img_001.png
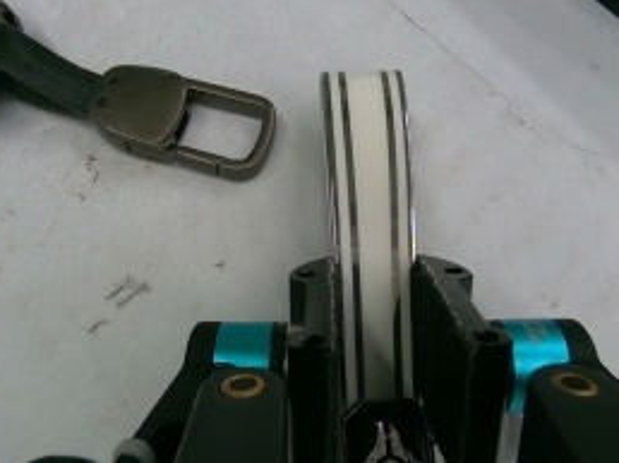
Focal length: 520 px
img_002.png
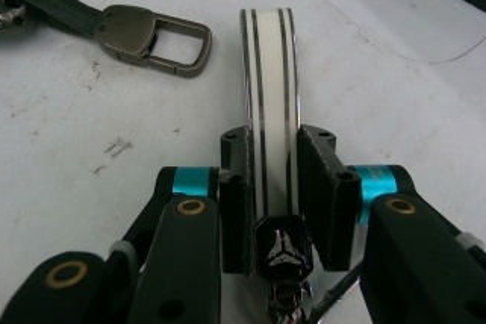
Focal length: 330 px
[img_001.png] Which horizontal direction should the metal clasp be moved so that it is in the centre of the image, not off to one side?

Right.

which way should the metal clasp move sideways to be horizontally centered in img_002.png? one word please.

Right.

